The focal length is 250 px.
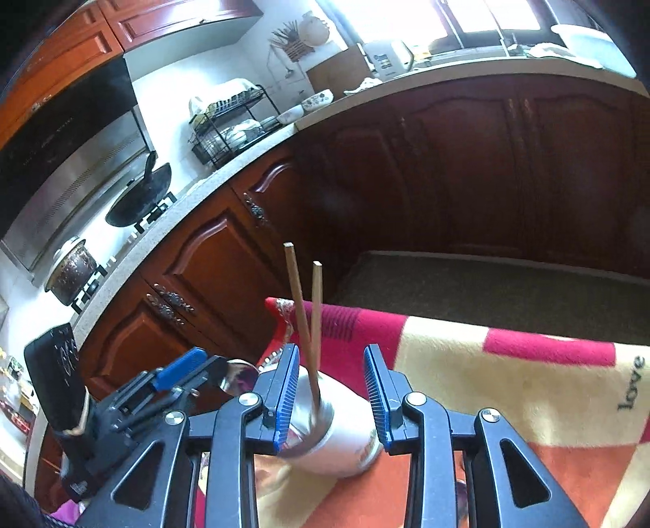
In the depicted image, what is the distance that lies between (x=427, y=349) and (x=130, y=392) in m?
0.296

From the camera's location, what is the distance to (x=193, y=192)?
62.2 centimetres

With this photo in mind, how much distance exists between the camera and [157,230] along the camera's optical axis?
22.05 inches

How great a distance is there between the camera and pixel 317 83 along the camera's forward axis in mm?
1088

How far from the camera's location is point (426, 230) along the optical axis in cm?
94.8

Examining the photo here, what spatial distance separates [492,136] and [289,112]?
97.6 cm

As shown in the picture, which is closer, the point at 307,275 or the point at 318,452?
the point at 318,452

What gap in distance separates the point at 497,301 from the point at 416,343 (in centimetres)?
73.6

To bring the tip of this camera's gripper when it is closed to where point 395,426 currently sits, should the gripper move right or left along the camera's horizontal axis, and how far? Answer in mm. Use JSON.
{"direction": "right", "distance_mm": 21}

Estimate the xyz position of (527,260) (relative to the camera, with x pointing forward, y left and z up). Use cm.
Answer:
(73.7, -77.5, 10.6)

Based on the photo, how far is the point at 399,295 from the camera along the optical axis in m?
1.026

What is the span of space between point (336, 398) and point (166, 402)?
13.3cm

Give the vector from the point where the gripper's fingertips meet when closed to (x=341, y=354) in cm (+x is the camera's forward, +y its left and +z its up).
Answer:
(19.7, -1.7, -5.1)

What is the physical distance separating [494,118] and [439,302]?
0.694 m

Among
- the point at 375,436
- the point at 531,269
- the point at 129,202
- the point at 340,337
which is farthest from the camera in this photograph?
the point at 531,269

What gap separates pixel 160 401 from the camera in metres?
0.126

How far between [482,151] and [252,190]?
0.762 m

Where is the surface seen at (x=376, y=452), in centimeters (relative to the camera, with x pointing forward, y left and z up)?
(22.4, -5.3, -17.6)

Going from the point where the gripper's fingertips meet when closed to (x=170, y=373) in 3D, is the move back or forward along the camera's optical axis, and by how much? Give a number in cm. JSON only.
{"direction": "forward", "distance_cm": 5.3}

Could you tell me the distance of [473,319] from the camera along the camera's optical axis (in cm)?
78.5

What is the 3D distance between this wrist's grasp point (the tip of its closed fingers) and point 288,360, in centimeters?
3.0

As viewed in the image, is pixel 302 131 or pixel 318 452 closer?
pixel 318 452

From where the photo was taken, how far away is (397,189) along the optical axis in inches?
34.21

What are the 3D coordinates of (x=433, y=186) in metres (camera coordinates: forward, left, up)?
(0.774, -0.372, 0.359)

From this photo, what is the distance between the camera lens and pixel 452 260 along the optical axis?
99.8 centimetres

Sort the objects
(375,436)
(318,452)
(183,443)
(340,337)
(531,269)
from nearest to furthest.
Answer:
(183,443)
(318,452)
(375,436)
(340,337)
(531,269)
